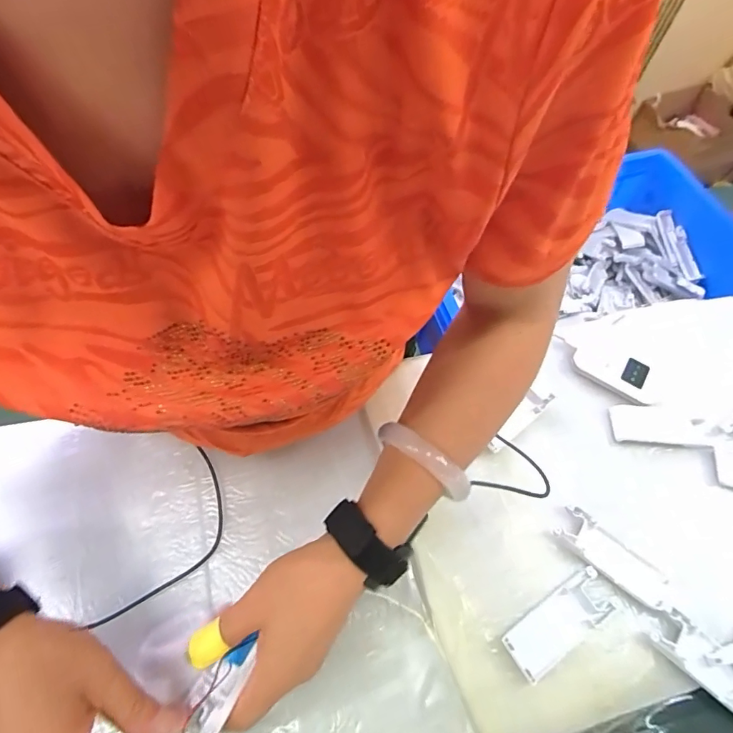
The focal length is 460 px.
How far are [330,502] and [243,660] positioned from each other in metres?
0.159

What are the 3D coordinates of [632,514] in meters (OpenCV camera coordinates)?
(0.259, 0.144, 0.445)

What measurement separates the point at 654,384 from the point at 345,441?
13.87 inches

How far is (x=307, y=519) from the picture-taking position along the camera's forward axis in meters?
0.427

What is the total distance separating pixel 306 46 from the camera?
14.3 centimetres

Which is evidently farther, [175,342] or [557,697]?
[557,697]

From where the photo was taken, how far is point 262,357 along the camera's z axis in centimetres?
23.2

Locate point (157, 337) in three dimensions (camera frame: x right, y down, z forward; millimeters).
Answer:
(-101, -14, 220)

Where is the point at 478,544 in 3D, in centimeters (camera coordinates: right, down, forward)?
(10.6, 16.8, 43.1)

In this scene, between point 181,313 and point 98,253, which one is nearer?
point 98,253

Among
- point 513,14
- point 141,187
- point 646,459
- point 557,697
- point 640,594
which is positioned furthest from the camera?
point 646,459

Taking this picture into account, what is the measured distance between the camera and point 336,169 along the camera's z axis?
6.57 inches

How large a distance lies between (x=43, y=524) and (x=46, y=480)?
40mm

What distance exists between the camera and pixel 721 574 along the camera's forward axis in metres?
0.425

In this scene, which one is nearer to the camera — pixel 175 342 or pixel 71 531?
pixel 175 342

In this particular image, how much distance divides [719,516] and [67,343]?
0.569 meters

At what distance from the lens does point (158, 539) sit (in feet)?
1.385

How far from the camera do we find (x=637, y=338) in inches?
21.39

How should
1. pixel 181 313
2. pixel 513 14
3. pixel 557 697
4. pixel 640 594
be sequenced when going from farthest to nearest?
pixel 640 594 > pixel 557 697 > pixel 181 313 > pixel 513 14

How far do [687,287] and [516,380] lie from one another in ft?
2.296

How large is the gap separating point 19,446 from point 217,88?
44.2 cm

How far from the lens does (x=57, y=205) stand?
0.547 feet

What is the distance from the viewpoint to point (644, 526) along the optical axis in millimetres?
440
